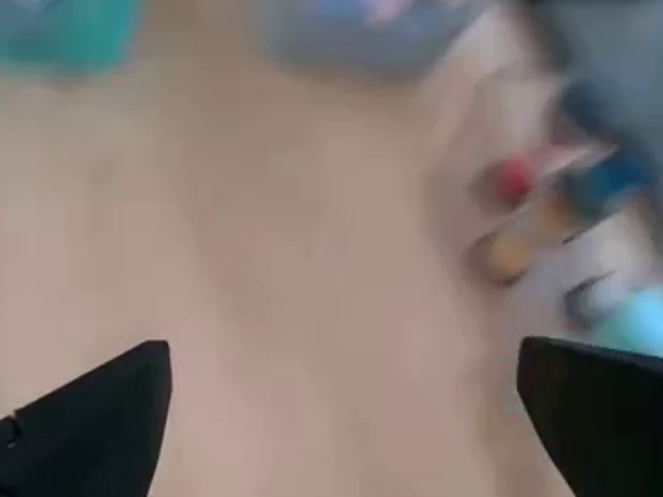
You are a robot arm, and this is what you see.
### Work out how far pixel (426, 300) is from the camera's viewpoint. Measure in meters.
0.447

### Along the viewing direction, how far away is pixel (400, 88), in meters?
0.556

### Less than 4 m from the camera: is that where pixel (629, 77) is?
Yes

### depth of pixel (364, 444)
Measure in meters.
0.374

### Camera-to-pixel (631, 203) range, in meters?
0.592

